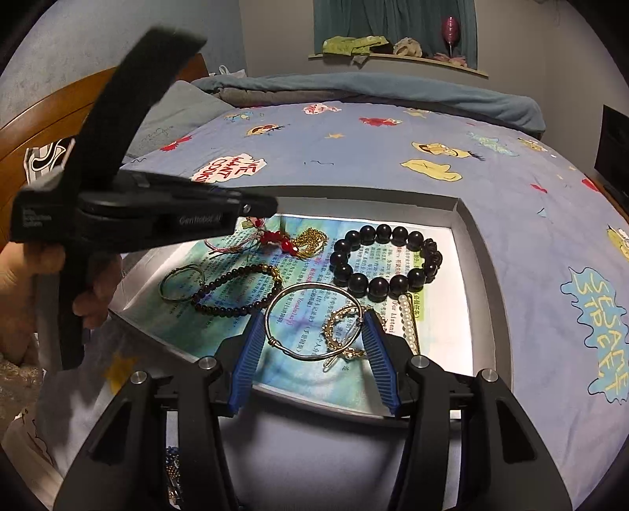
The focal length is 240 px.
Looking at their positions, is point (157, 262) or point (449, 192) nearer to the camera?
point (157, 262)

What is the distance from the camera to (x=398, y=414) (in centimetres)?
6.0

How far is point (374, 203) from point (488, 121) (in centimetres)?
99.8

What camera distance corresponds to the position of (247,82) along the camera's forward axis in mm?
997

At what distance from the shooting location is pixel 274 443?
97 millimetres

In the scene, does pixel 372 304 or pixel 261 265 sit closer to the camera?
pixel 372 304

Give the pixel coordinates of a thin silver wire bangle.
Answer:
[313,322]

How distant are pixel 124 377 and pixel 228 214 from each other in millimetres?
152

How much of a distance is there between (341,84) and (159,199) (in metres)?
1.120

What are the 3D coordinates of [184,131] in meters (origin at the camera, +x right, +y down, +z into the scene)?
(-0.483, -0.477, 0.735)

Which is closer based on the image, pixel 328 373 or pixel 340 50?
pixel 328 373

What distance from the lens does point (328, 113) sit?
72.2 centimetres

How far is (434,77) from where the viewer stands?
1.438 m

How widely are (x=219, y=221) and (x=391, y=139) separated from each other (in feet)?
1.580

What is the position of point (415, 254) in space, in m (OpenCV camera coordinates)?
(0.087, -0.003, 0.191)

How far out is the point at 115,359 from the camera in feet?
0.444

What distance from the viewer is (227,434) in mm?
102

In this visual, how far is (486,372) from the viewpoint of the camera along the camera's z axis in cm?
6.1
